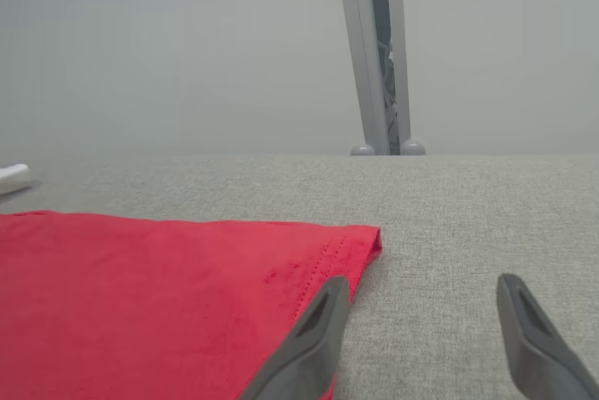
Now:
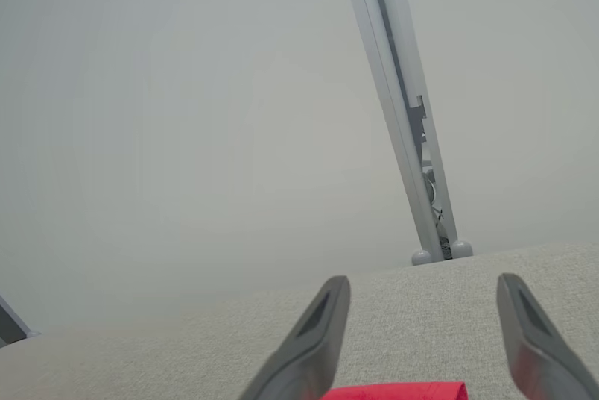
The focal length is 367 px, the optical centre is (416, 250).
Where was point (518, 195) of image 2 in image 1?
[490, 94]
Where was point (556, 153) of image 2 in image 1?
[548, 47]
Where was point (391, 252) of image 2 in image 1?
[326, 139]
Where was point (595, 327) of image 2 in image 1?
[562, 284]
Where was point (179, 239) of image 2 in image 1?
[44, 75]
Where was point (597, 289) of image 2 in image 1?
[572, 226]
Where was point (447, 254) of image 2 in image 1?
[394, 154]
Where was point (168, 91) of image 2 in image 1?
out of view
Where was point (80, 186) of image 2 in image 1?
out of view
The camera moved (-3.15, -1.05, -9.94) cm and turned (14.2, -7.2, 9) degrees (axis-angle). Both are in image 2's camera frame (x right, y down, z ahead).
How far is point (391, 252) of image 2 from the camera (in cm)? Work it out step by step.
Match in image 1: (326, 139)
Lens distortion: small
Corrected for the turn = (326, 139) rotated by (-14.2, 7.2, -9) degrees = (368, 245)
Parallax in x = 368 − 391 = -23 px
Pixels from centre = 368 − 416 = -48 px
Depth = (focal length × move right − pixels from centre × move ahead) ÷ parallax = (367 × (-3.15) − (-48) × (-9.94)) ÷ (-23) = (-1156.05 − 477.12) ÷ (-23) = -1633.17 ÷ (-23) = 71.0 cm
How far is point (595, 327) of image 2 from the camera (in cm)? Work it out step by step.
Match in image 1: (562, 284)
Lens distortion: small
Corrected for the turn = (562, 284) rotated by (-14.2, 7.2, -9) degrees = (639, 354)
Parallax in x = 639 − 595 = 44 px
Pixels from centre = 639 − 416 = 223 px
Depth = (focal length × move right − pixels from centre × move ahead) ÷ parallax = (367 × (-3.15) − 223 × (-9.94)) ÷ 44 = (-1156.05 − (-2216.62)) ÷ 44 = 1060.57 ÷ 44 = 24.1 cm
